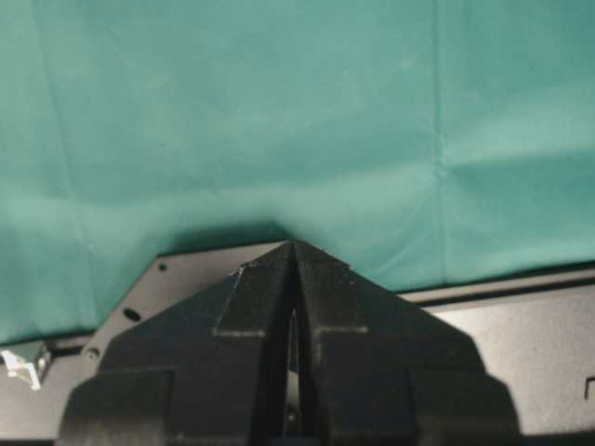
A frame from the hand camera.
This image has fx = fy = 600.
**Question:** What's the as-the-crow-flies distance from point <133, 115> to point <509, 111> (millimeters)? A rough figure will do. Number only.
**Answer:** 210

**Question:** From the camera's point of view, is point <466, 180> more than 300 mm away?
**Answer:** yep

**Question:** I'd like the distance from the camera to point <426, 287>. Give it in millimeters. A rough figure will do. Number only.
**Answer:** 375

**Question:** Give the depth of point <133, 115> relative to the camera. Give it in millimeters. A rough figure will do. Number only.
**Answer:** 331

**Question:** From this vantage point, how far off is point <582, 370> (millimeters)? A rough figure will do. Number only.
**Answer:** 414

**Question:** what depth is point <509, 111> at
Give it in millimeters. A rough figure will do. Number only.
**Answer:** 343

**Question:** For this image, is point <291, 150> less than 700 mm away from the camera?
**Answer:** yep

